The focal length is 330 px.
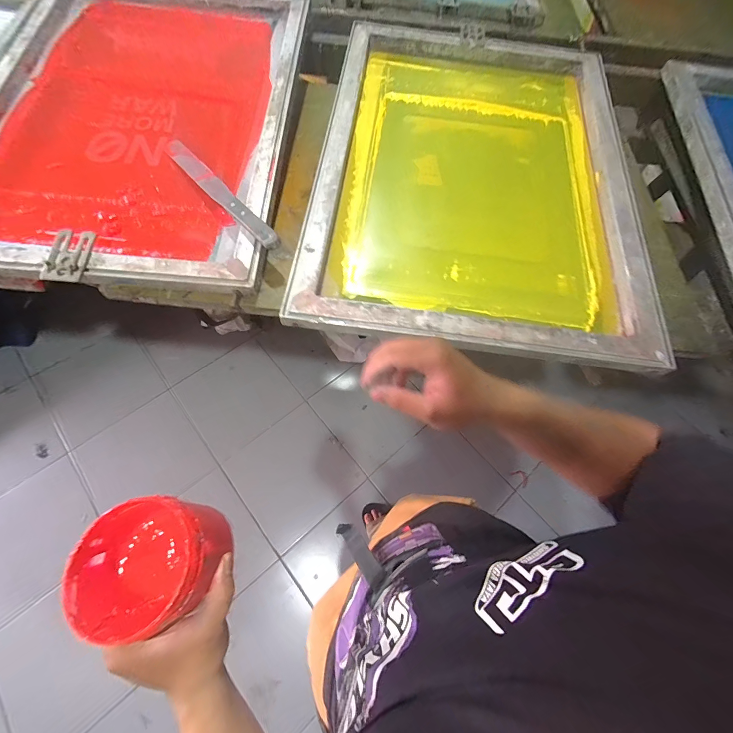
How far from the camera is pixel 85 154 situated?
55.8 cm

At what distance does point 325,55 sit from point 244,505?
4.391 feet

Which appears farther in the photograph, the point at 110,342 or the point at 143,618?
the point at 110,342

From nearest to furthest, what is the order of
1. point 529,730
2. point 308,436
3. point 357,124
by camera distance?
1. point 529,730
2. point 357,124
3. point 308,436

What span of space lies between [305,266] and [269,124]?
29.5 centimetres

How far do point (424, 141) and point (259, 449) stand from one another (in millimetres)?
1152

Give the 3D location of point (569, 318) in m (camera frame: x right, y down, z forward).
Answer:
(0.302, -0.071, 0.490)

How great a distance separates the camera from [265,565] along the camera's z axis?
1122mm

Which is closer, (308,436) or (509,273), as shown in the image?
(509,273)

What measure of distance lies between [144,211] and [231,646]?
122.3 centimetres

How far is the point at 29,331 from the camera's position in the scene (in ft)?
4.70

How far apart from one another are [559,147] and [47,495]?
185.3 cm

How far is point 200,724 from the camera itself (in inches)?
9.52

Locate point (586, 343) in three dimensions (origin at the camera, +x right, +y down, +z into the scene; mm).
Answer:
(296, -31, 444)

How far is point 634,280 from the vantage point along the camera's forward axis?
1.597 ft

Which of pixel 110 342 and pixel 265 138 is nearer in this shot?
pixel 265 138

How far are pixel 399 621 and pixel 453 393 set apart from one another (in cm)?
19.2

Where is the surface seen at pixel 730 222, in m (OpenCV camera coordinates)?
(0.605, -0.240, 0.549)

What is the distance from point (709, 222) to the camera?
1.902 ft

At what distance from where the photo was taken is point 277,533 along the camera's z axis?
1.17 m

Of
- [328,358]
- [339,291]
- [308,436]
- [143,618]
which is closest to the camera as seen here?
[143,618]

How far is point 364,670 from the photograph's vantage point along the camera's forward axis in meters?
0.26

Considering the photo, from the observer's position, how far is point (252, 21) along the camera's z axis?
2.262ft
